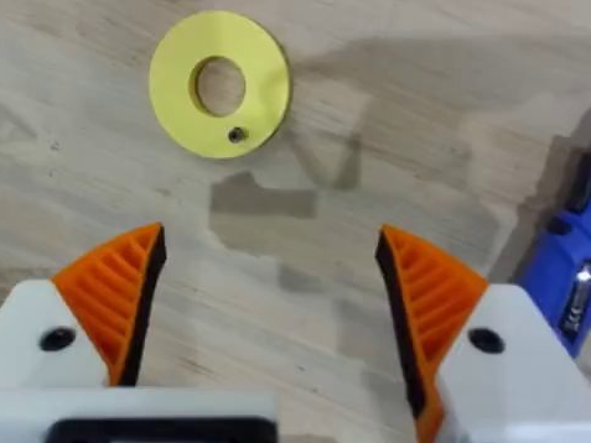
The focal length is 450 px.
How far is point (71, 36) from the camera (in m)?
0.30
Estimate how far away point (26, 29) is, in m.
0.30
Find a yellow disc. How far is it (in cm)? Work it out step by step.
Location: (217, 34)
Endpoints: (150, 84), (289, 84)
Size in the image = 289 − 150 = 139 px
Physical size ≈ 8.8 cm
Depth = focal length × physical size ÷ size in the image = 450 × 8.8 ÷ 139 = 28.5 cm
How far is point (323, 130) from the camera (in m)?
0.30
